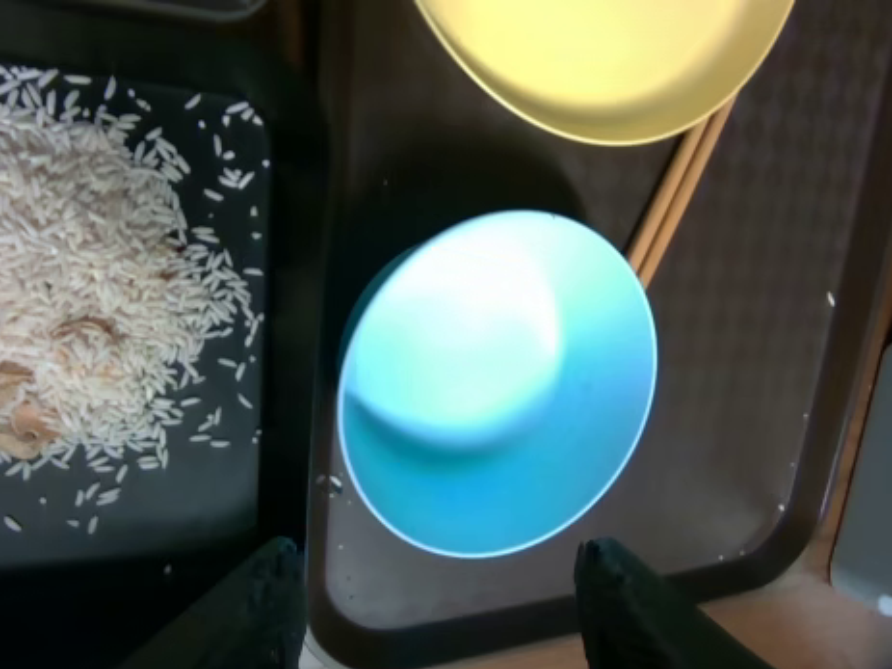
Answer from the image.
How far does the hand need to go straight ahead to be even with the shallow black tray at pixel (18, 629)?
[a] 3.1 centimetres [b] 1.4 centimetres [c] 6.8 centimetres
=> [c] 6.8 centimetres
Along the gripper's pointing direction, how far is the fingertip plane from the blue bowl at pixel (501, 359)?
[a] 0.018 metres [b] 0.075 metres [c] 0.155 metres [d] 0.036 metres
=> [c] 0.155 metres
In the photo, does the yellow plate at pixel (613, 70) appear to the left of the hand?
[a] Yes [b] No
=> [b] No
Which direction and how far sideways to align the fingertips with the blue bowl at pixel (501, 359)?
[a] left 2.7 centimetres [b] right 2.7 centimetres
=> [b] right 2.7 centimetres
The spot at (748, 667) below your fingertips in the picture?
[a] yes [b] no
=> [a] yes
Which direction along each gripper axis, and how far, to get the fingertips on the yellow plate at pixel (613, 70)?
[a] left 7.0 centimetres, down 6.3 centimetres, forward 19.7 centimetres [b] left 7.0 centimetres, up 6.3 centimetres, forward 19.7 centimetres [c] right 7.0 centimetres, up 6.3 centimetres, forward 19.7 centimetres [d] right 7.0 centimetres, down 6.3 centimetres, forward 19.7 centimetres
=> [c] right 7.0 centimetres, up 6.3 centimetres, forward 19.7 centimetres
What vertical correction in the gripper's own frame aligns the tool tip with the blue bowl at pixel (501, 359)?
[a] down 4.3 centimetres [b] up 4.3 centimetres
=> [a] down 4.3 centimetres
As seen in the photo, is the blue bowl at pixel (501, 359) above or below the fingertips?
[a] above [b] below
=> [a] above
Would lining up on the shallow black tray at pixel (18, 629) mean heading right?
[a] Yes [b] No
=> [b] No
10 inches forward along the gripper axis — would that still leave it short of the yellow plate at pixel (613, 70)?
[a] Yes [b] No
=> [b] No
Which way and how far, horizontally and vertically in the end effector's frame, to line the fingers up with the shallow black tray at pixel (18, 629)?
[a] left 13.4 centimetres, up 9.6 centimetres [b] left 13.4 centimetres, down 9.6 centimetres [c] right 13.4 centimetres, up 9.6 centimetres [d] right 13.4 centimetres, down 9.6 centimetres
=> [b] left 13.4 centimetres, down 9.6 centimetres
